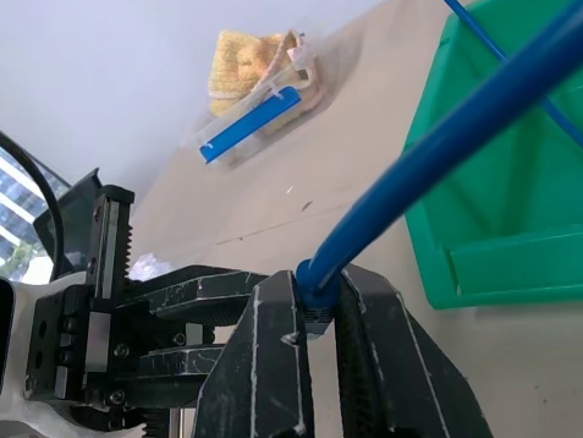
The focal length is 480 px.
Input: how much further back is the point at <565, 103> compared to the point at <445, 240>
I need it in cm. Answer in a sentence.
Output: The point at <565, 103> is 6.1 cm farther back.
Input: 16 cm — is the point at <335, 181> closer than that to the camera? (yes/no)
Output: No.
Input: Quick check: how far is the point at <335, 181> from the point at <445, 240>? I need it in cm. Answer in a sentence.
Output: I get 19.9 cm.
